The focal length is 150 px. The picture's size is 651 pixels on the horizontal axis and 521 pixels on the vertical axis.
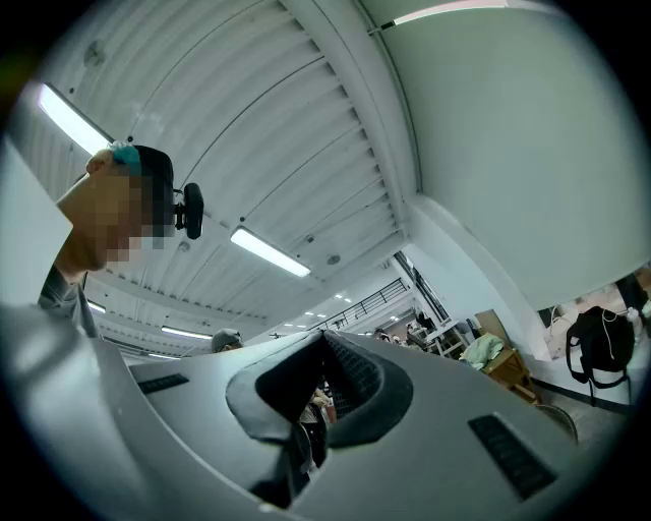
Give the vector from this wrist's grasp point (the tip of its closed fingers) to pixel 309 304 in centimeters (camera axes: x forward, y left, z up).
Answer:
(307.2, 31.6, -95.5)

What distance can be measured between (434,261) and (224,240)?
2.863 meters

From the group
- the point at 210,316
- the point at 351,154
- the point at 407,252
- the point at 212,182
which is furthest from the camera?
the point at 407,252

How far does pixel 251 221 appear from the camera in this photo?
157.7 centimetres

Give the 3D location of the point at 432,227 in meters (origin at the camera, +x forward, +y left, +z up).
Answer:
(1.540, -1.248, 0.349)

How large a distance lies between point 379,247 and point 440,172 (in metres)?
1.778

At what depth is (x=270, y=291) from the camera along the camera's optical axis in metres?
2.736

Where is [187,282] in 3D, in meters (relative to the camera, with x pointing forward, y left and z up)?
(1.853, 2.084, -0.377)

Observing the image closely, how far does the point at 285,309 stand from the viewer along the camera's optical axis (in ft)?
11.146

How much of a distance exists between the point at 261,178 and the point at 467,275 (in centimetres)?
234.5

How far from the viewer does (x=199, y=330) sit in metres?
2.918

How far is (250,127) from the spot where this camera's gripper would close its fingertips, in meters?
1.487

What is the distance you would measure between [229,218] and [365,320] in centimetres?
505.9

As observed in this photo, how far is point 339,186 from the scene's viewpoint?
5.343 ft

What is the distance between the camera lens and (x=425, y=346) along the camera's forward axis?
220.3 cm

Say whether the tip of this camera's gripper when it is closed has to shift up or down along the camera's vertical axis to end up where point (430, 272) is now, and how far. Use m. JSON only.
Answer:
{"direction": "down", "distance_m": 0.220}

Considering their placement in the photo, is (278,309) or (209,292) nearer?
(209,292)

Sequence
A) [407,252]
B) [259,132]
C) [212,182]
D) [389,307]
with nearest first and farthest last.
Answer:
1. [259,132]
2. [212,182]
3. [407,252]
4. [389,307]

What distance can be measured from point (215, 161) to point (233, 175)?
206mm

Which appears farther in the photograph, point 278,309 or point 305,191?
point 278,309

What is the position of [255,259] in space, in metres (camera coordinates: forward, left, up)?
(2.033, 0.965, -0.033)

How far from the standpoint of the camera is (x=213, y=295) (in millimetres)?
2276

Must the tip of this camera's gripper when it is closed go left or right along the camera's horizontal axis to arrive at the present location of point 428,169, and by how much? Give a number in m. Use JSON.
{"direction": "right", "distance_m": 1.033}

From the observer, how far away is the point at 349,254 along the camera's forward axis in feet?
8.864

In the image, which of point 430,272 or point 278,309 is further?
point 278,309

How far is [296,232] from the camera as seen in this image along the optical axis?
6.283 feet

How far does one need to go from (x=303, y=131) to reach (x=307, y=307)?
3.015 m
